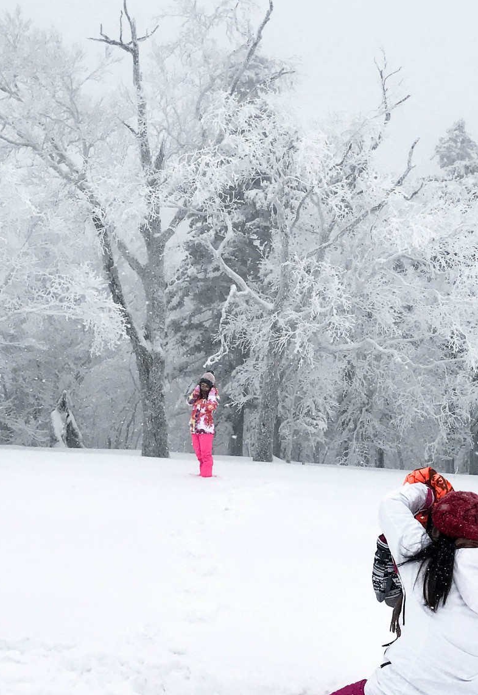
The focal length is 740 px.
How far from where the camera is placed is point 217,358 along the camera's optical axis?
19.8m

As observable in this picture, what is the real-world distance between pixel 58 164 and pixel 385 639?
50.1 feet

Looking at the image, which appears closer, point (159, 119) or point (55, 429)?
point (159, 119)

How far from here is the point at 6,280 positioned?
24.0 m

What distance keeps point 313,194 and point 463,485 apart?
7550 millimetres

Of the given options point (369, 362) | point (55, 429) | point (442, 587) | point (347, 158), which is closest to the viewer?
point (442, 587)

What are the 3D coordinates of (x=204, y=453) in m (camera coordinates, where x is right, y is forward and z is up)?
(-0.62, 13.70, -1.93)

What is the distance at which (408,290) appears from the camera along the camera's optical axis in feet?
61.9

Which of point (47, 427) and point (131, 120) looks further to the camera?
point (47, 427)

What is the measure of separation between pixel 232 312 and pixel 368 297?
5.94 metres

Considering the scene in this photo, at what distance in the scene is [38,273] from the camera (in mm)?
21454

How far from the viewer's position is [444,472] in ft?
86.6

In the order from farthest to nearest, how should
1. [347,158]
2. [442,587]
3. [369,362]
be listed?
[369,362]
[347,158]
[442,587]

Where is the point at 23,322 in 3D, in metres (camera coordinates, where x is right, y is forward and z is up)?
(-7.83, 27.75, 0.92)

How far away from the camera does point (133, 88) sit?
18174mm

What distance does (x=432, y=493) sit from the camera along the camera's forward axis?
396cm

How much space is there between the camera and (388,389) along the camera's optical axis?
23.8 m

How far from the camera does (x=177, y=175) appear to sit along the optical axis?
16791 mm

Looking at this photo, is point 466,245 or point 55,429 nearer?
point 466,245

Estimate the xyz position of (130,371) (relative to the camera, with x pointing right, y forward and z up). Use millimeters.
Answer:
(-4967, 34835, -1087)

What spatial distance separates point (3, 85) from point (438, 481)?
55.4 feet

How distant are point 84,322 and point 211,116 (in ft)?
22.1

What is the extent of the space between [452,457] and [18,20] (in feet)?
67.1
